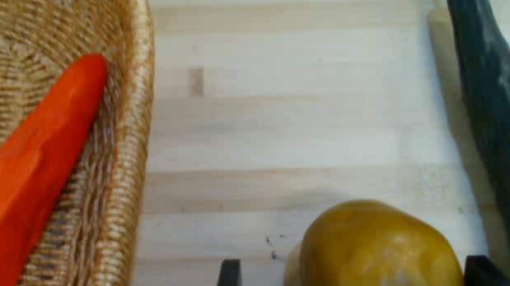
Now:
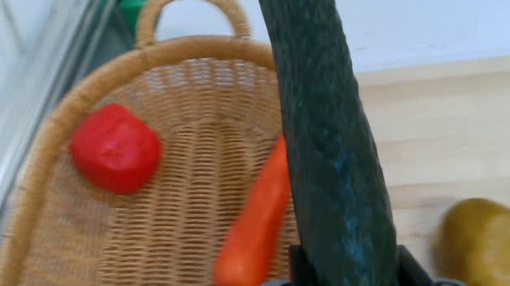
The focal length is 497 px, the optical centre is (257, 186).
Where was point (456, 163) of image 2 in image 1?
[348, 142]
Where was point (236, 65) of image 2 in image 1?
out of view
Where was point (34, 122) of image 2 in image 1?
out of view
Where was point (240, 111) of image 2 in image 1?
[20, 26]
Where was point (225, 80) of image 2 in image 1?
out of view
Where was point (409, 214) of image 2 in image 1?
[266, 221]
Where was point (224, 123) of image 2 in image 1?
out of view
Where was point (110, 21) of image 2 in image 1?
out of view
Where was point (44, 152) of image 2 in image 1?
out of view
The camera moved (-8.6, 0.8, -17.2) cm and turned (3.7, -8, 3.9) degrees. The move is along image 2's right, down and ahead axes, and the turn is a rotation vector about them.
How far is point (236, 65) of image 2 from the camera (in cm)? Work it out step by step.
Match in image 1: out of view, so can't triangulate
Estimated depth ≈ 47.4 cm
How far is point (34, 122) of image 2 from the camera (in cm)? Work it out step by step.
Match in image 1: out of view, so can't triangulate
Estimated depth ≈ 57.8 cm
